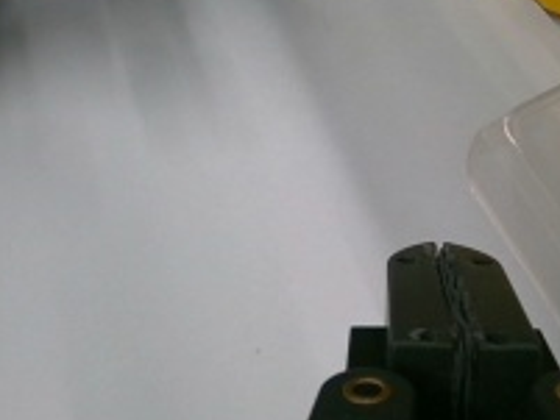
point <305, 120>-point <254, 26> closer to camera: Point <305, 120>
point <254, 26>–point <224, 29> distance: 1.9 centimetres
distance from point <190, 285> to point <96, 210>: 7.4 centimetres
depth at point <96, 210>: 31.9 centimetres
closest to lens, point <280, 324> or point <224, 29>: Point <280, 324>
